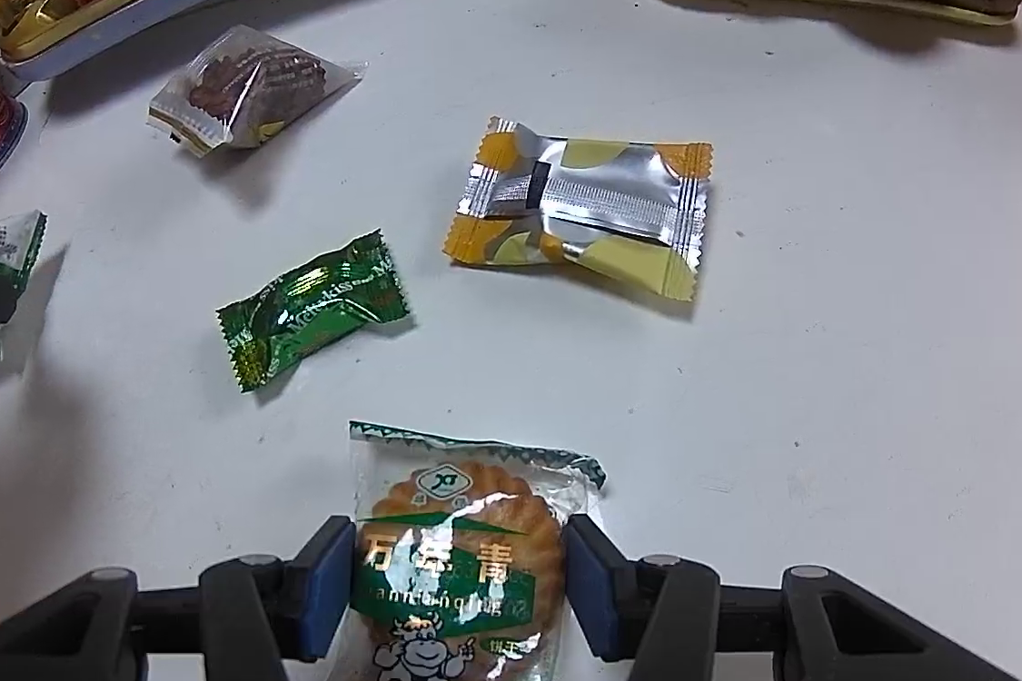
[INFO] the green candy @ (351,289) depth: 201mm
[INFO] the green candy @ (351,289) width: 25mm
[INFO] longest extent of the green candy @ (351,289): 59mm
